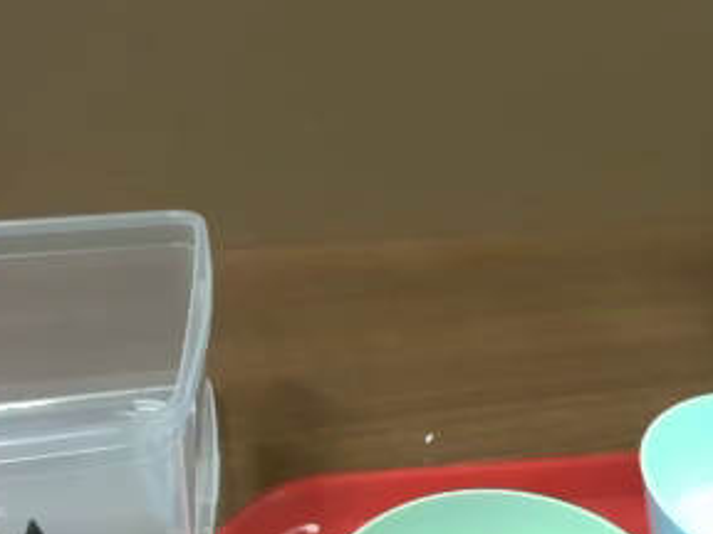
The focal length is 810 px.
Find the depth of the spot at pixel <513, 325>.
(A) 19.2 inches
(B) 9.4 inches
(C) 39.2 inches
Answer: A
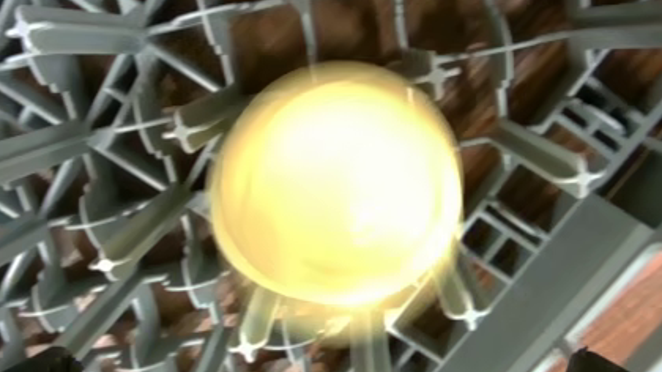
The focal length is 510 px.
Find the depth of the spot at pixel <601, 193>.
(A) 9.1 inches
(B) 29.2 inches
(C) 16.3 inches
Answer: A
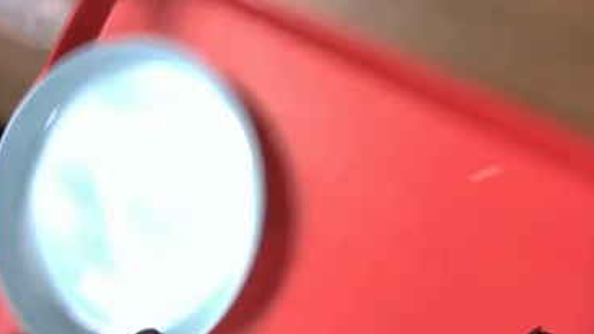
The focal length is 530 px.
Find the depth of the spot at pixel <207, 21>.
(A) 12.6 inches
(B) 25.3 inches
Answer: A
